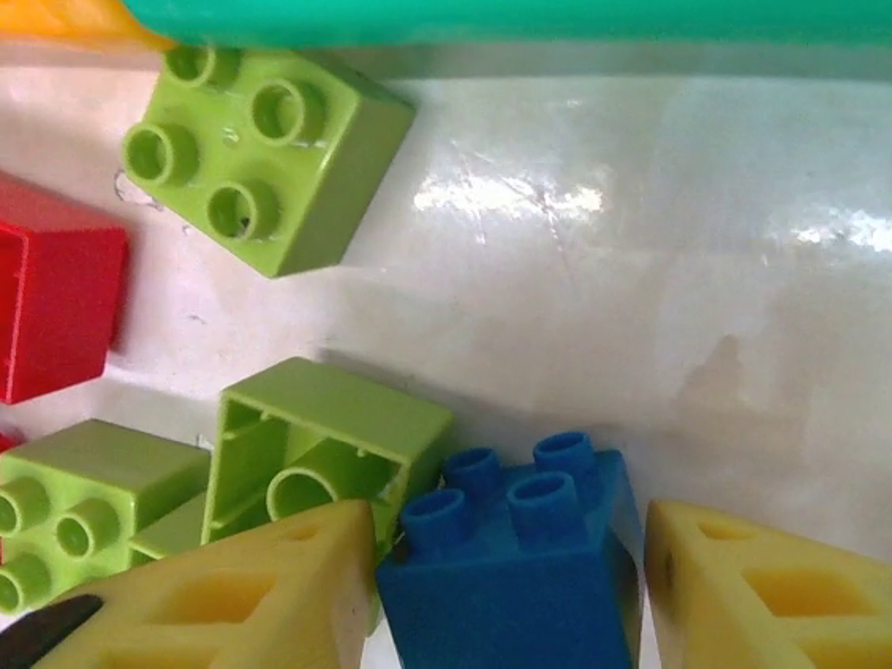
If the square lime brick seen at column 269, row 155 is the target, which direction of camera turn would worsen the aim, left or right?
Right.
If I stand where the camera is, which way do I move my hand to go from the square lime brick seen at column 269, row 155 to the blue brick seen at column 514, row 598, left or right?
Right.
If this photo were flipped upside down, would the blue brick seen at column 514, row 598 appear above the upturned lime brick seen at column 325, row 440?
Yes.
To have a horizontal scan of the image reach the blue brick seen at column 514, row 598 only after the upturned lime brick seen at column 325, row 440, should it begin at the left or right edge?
Left.
